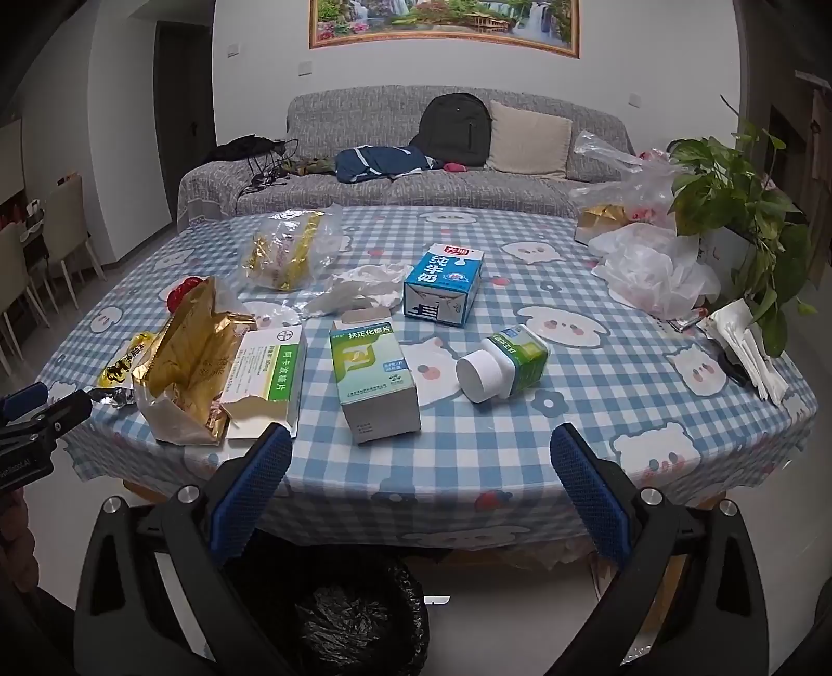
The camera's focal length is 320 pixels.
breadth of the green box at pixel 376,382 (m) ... 0.048
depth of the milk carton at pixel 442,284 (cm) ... 30.5
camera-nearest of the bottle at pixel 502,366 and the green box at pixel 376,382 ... green box
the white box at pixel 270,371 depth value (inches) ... 9.3
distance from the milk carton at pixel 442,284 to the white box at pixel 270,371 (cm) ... 17.6
